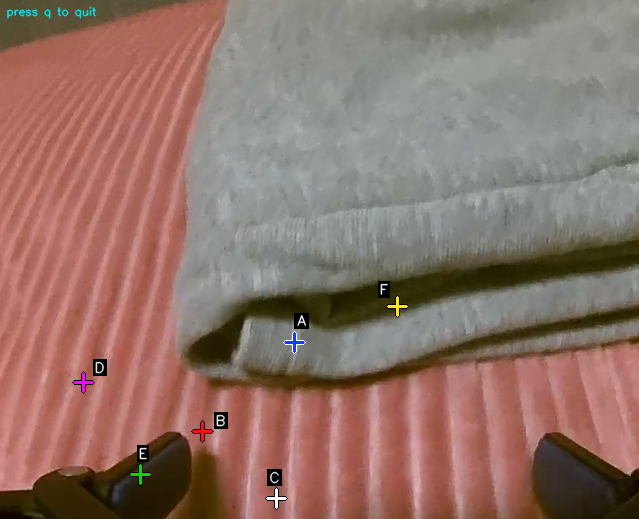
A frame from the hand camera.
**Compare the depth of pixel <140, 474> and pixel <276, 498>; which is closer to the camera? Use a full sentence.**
Comparing how far pixel <140, 474> and pixel <276, 498> are from the camera, the nearer is pixel <140, 474>.

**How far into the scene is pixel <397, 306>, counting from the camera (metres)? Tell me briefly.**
The distance between the lens and pixel <397, 306> is 0.153 metres.

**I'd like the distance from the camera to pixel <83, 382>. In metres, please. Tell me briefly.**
The camera depth at pixel <83, 382> is 0.164 metres.

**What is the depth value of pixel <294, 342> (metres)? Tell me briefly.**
The camera is separated from pixel <294, 342> by 0.146 metres.

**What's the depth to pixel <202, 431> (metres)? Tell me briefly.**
Pixel <202, 431> appears at a camera distance of 0.148 metres.

